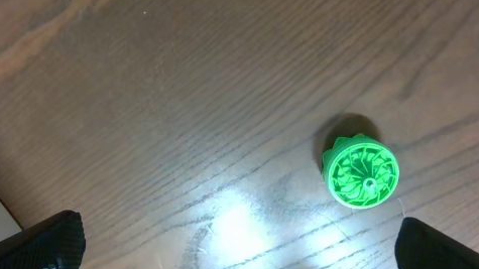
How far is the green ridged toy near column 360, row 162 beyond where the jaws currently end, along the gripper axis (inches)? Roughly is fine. Still 5 in.
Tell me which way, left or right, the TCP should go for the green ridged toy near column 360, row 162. It's right for the green ridged toy near column 360, row 162.
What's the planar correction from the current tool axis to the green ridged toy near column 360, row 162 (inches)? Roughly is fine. Shift 3 in to the right and 2 in down.
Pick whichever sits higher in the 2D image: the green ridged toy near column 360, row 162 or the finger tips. The green ridged toy near column 360, row 162 is higher in the 2D image.
